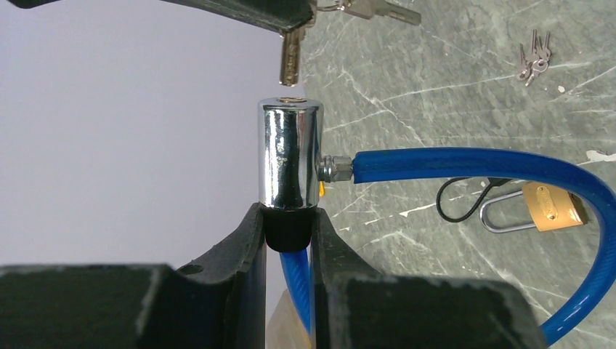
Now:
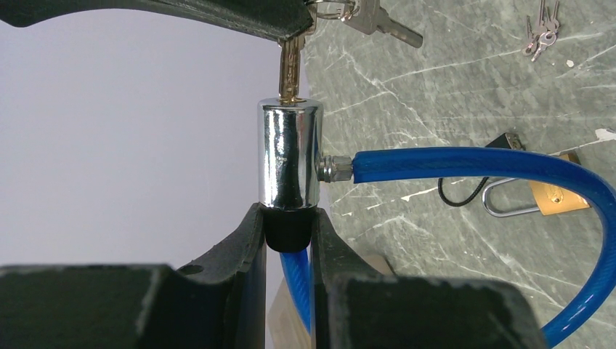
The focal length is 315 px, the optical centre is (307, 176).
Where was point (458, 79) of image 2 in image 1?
[456, 100]
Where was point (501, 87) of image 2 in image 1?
[497, 109]
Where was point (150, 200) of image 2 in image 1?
[149, 213]
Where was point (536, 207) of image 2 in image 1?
[532, 224]
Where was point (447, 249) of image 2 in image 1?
[445, 264]
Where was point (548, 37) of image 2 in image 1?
[541, 64]
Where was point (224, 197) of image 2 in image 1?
[223, 210]
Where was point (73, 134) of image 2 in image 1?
[73, 145]
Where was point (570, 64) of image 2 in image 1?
[561, 89]
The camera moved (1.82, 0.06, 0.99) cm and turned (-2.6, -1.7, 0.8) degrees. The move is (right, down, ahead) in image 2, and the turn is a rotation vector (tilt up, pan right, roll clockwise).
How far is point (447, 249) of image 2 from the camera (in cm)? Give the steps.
Same point in image 1: (445, 264)
Lens distortion: small
With the camera's turn undone = (445, 264) rotated by (2.6, 1.7, -0.8) degrees = (456, 248)
Parallax in x = 456 − 447 = 9 px, too small to triangulate
Estimated depth ≈ 47.9 cm
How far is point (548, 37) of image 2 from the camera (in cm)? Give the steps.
Same point in image 1: (541, 64)
Lens distortion: small
With the camera's turn undone = (541, 64) rotated by (2.6, 1.7, -0.8) degrees = (558, 41)
Parallax in x = 558 − 548 = 10 px
Pixels from centre = 558 − 307 = 251 px
Depth = (focal length × move right − pixels from centre × move ahead) ÷ parallax = (315 × 1.82 − 251 × 0.99) ÷ 10 = (573.3 − 248.49) ÷ 10 = 324.81 ÷ 10 = 32.5 cm
